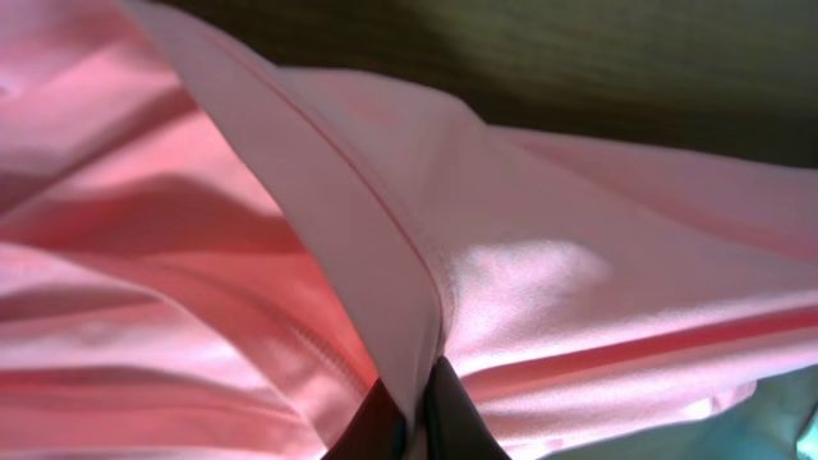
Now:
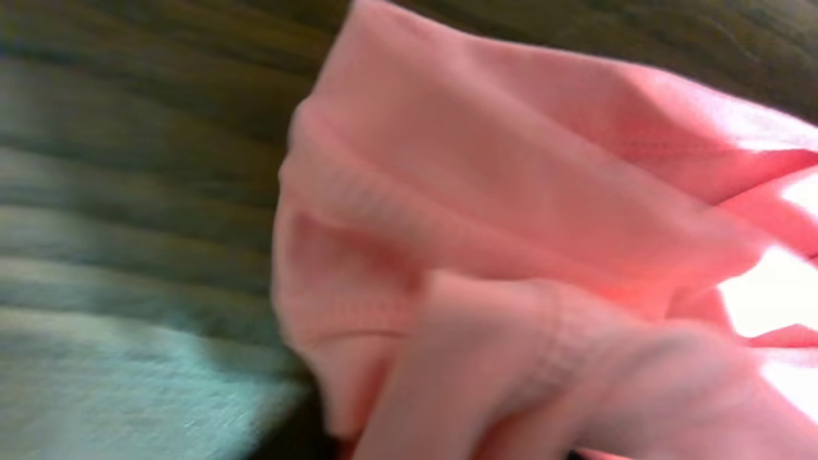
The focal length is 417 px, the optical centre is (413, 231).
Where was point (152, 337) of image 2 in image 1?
out of view
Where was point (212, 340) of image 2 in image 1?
out of view
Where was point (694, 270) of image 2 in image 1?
out of view
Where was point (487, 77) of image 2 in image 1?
out of view
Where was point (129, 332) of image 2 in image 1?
out of view
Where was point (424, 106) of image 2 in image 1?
out of view
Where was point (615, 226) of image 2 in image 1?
out of view
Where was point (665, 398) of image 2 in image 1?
out of view
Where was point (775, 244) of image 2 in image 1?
out of view
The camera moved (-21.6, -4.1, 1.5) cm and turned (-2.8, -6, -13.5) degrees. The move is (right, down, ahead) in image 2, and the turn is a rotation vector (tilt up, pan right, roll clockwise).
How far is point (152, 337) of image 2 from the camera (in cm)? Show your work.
Match in image 1: out of view, so can't triangulate
Depth by eye ≈ 8.1 cm
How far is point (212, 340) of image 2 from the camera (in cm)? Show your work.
Match in image 1: out of view, so can't triangulate
Depth by eye ≈ 8.5 cm
